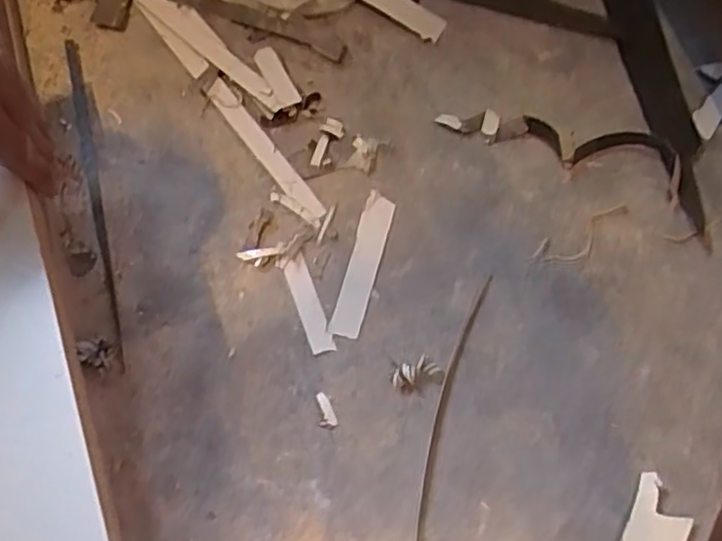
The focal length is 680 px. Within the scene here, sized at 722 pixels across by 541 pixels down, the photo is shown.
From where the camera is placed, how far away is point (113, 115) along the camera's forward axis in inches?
23.72

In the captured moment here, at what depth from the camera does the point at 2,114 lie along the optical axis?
388 mm

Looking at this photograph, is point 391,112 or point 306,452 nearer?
point 306,452

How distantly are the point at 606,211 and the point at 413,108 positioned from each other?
0.188 meters

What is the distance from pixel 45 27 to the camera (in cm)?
62.9

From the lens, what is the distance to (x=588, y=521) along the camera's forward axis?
507 mm

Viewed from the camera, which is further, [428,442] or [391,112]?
[391,112]

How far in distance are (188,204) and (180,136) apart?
0.066m

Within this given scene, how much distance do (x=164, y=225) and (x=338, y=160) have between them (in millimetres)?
158

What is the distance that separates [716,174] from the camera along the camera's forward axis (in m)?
0.583

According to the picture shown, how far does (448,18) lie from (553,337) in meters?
0.313

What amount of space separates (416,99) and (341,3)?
0.112 meters

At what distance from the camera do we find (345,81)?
2.036 feet

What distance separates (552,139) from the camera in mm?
583

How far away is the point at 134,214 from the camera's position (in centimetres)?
57.2

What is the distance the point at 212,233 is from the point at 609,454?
0.363 m

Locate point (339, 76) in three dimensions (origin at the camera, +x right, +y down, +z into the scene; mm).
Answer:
(-19, -177, 618)

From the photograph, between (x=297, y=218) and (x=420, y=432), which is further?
(x=297, y=218)

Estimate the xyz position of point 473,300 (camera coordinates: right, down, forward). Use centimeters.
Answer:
(9.2, 2.5, 55.7)

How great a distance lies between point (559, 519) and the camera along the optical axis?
508 millimetres

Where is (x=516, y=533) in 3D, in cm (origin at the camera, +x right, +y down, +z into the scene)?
(11.6, 19.6, 50.7)
